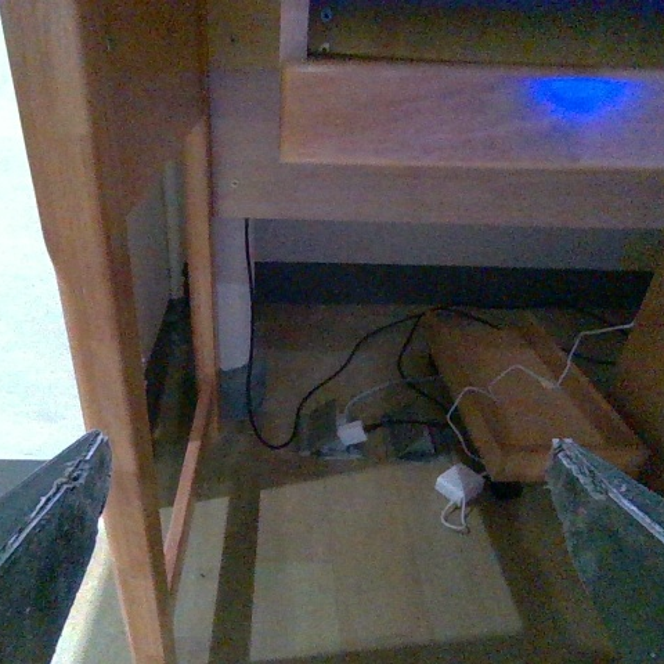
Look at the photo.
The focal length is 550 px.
From where the picture was taken, the white adapter at pixel (459,483) is about 965 mm away.
To fit around the white adapter at pixel (459,483), the fingers should spread 64 mm.
